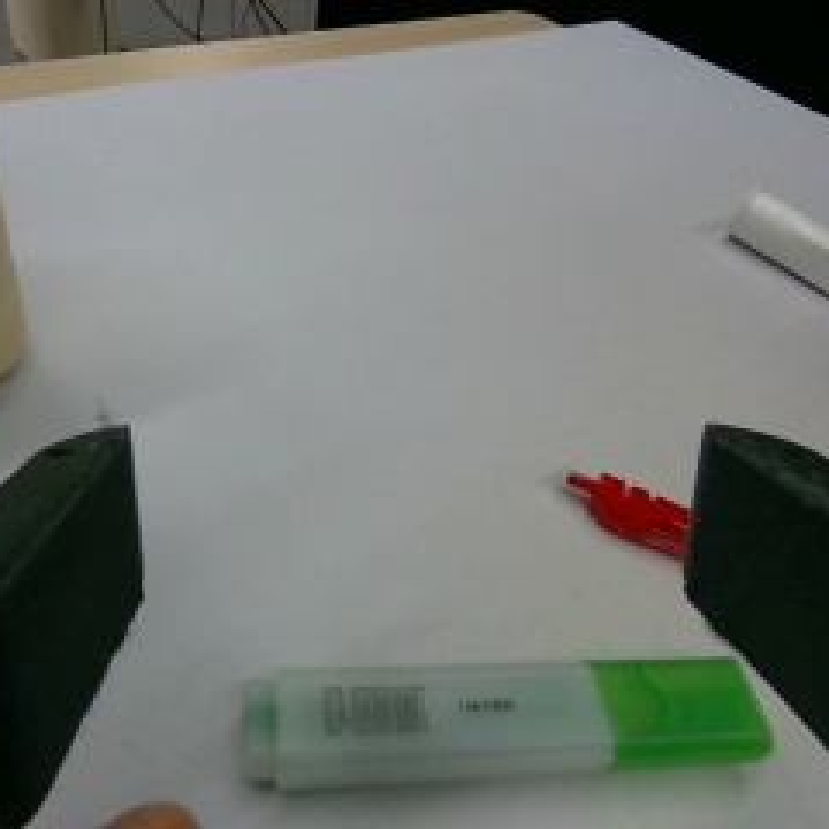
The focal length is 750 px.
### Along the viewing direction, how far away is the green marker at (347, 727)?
16.4 centimetres.

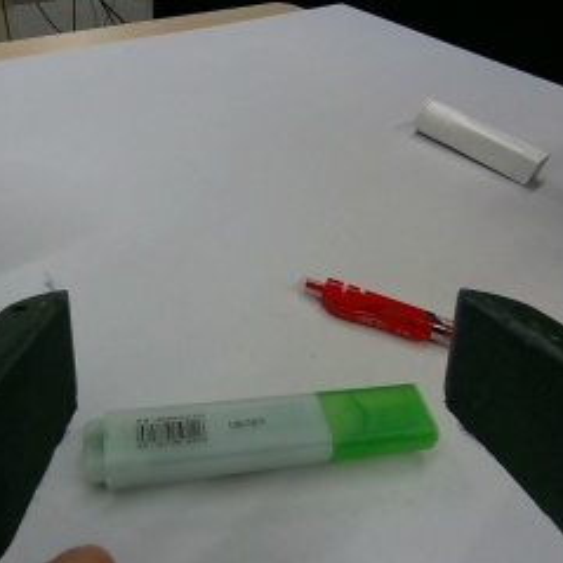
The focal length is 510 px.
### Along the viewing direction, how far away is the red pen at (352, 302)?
23.2 centimetres.

